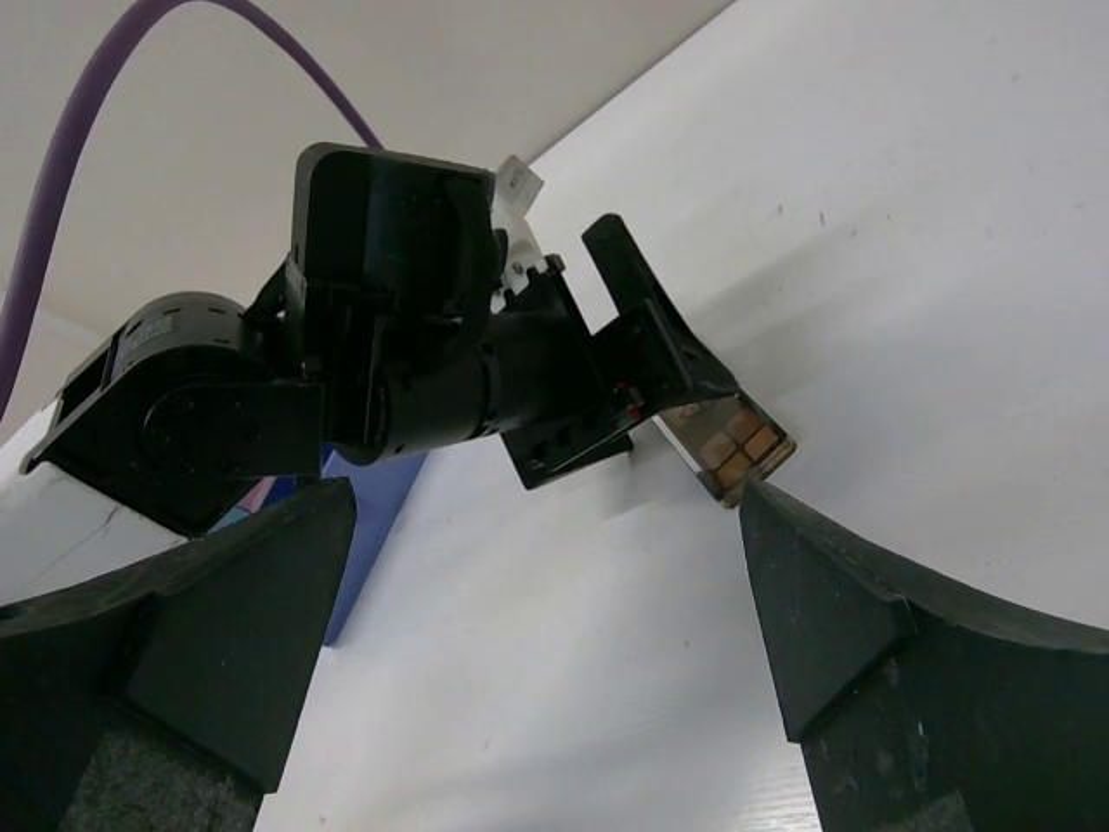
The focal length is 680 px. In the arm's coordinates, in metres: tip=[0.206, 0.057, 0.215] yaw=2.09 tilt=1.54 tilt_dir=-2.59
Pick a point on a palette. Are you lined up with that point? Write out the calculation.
Palette: pixel (742, 442)
Where the gripper would land, going straight down: (903, 693)
Gap right in the image ≈ -0.045 m
Gap up in the image ≈ 0.139 m
Image right, in the arm's axes = (cos(yaw), sin(yaw)) = (cos(2.09), sin(2.09)) = (-0.496, 0.868)
Image up, in the arm's axes = (-sin(yaw), cos(yaw)) = (-0.868, -0.496)
Move = gap right × image right + gap up × image up = -0.045 × (-0.496, 0.868) + 0.139 × (-0.868, -0.496) = (-0.098, -0.108) m
Target = tip + move = (0.206, 0.057) + (-0.098, -0.108) = (0.108, -0.051) m
Length of the move = √((-0.098)² + (-0.108)²) = 0.146 m
Lined up (within 0.02 m)? 0.146 ≥ 0.02, so no
